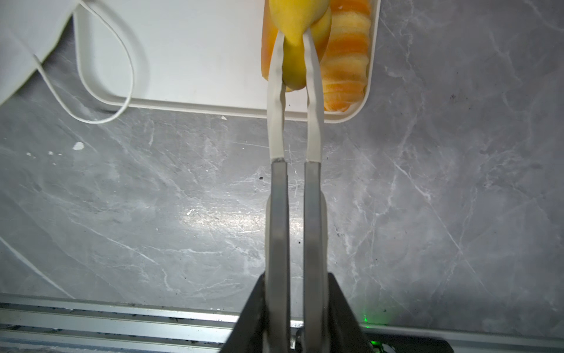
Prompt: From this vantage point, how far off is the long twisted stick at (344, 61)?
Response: 182 millimeters

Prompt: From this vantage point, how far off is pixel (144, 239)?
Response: 247 millimeters

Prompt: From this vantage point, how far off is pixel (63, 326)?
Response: 264 millimeters

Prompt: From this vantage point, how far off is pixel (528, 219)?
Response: 233 millimeters

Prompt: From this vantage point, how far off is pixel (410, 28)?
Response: 207 millimeters

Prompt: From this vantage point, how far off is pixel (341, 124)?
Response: 222 millimeters

